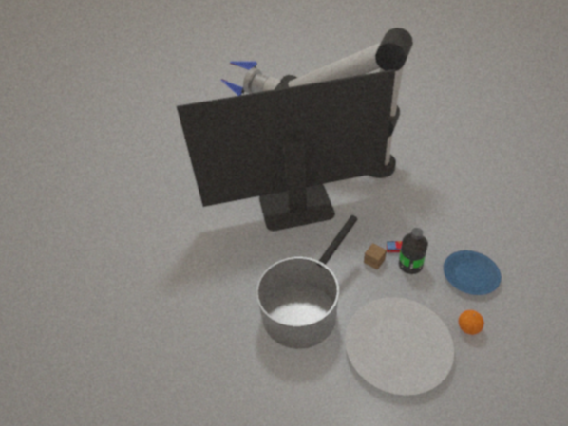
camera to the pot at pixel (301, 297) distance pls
1.27m.
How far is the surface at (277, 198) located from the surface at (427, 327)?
0.61m.
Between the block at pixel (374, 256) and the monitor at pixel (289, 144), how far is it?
0.39m.
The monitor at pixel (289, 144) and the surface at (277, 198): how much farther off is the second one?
0.24m.
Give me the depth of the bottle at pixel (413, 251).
1.24m.
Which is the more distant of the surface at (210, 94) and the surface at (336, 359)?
The surface at (210, 94).
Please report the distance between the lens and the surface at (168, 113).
1.93m.
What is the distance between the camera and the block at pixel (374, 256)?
1.30m.
